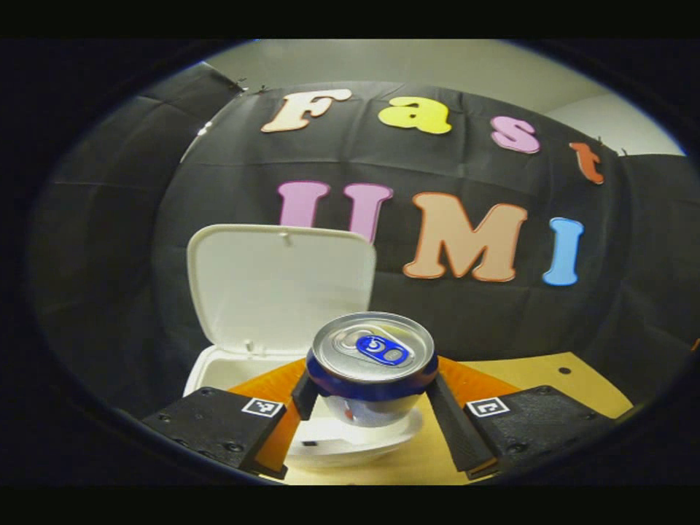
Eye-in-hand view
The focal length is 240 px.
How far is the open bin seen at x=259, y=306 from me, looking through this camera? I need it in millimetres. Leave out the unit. 237
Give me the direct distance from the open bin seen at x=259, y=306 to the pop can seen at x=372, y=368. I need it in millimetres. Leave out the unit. 180
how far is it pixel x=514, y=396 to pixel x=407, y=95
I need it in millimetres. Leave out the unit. 830
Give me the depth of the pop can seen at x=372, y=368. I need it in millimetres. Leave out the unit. 95
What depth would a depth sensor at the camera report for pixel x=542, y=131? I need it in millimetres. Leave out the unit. 449
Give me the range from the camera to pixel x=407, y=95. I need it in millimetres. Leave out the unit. 536
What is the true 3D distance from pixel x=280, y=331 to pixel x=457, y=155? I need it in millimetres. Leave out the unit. 654
